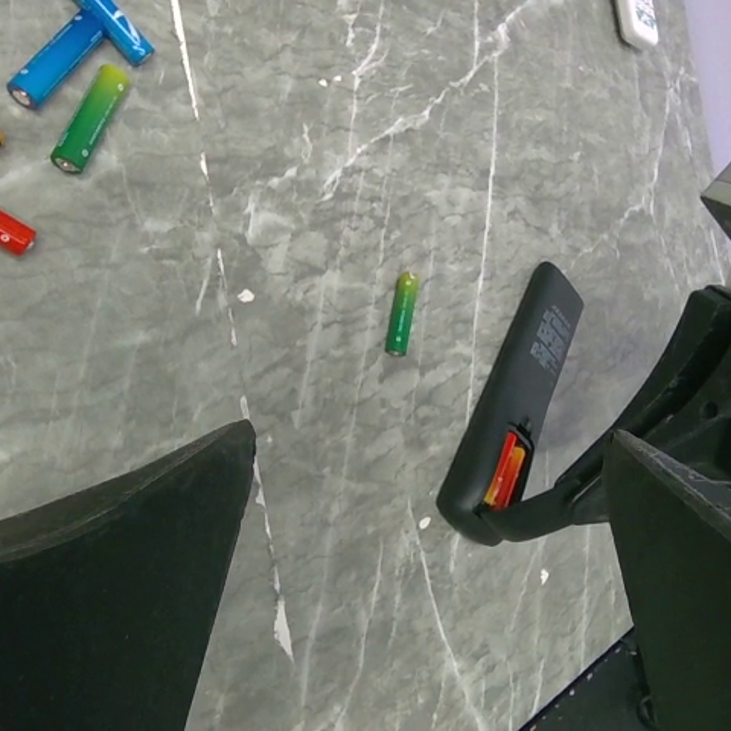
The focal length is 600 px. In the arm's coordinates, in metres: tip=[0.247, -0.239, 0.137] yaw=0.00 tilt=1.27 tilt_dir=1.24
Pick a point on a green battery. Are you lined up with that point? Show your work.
Green battery: pixel (93, 114)
Where the gripper would land if lowered vertically: (210, 464)
Error right in the image ≈ -0.062 m
Error up in the image ≈ 0.118 m
Image right, in the arm's axes = (cos(yaw), sin(yaw)) = (cos(0.00), sin(0.00)) = (1.000, 0.000)
Image up, in the arm's axes = (-sin(yaw), cos(yaw)) = (0.000, 1.000)
Move = error right × image right + error up × image up = -0.062 × (1.000, 0.000) + 0.118 × (0.000, 1.000) = (-0.062, 0.118) m
New position = tip + move = (0.247, -0.239) + (-0.062, 0.118) = (0.185, -0.121) m
Length of the move = √((-0.062)² + 0.118²) = 0.133 m
Lined up (within 0.02 m)? 0.133 ≥ 0.02, so no
